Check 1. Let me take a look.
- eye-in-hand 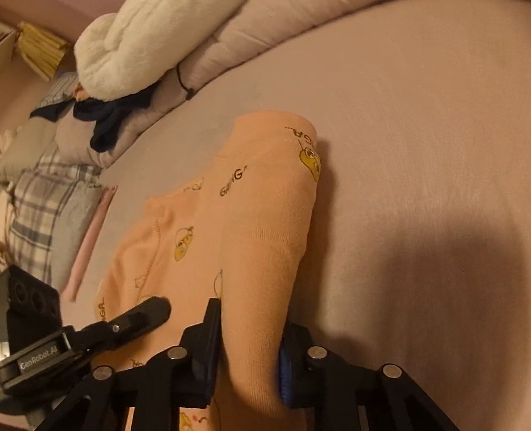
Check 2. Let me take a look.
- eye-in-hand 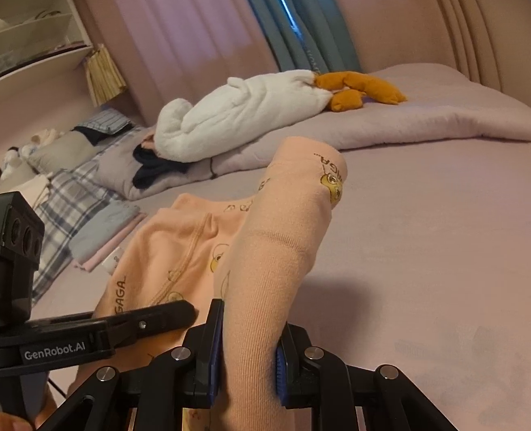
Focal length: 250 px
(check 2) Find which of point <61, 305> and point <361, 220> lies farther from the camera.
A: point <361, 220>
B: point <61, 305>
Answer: B
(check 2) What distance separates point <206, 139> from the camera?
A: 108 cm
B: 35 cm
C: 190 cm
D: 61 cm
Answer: D
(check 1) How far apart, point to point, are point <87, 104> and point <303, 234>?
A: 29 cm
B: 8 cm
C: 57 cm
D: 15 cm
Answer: C
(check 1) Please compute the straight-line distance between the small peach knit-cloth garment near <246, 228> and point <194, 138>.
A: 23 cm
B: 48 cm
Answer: A
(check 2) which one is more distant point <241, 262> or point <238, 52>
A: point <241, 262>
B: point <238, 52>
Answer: B
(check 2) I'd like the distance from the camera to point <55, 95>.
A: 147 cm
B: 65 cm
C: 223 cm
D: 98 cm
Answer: D
